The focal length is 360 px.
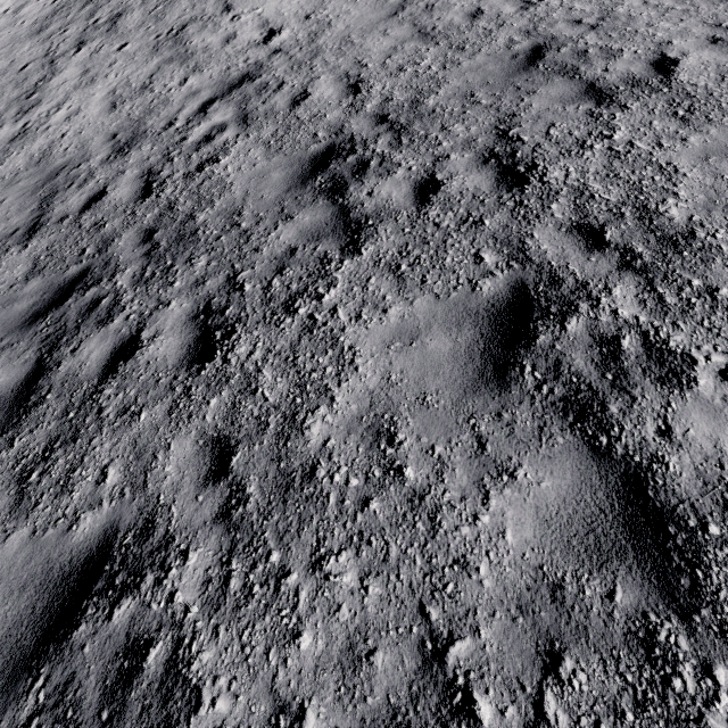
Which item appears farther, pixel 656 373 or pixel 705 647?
pixel 656 373

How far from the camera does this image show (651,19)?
240 inches

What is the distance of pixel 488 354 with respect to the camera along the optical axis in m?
3.14

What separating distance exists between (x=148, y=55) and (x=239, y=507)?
11.8m

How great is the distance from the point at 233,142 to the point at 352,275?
442cm

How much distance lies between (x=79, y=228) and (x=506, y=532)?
7454mm

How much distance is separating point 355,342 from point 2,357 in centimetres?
452

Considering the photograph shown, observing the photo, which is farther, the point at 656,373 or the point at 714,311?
the point at 714,311

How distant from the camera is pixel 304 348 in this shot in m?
3.58

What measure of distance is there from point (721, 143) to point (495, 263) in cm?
306

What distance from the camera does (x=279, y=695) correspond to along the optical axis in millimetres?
2135

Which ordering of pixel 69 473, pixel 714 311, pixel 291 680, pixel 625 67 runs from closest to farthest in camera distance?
pixel 291 680, pixel 714 311, pixel 69 473, pixel 625 67

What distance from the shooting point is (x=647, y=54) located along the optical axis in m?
5.46

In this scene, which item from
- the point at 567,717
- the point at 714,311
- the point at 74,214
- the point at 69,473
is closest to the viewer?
the point at 567,717

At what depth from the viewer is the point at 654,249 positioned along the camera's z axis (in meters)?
3.43

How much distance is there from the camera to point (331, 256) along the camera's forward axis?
4.29 metres

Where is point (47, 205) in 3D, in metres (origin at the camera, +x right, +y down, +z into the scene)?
(-5.79, -2.90, 6.65)

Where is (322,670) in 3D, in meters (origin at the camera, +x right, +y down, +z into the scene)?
(-0.25, 1.82, 2.16)

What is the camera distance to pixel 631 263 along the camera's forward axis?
11.1 ft

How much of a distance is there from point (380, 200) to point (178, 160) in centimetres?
425

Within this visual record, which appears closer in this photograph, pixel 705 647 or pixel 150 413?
pixel 705 647

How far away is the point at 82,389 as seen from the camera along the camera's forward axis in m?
3.91

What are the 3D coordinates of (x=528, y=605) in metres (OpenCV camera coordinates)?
(0.96, 1.42, 2.13)
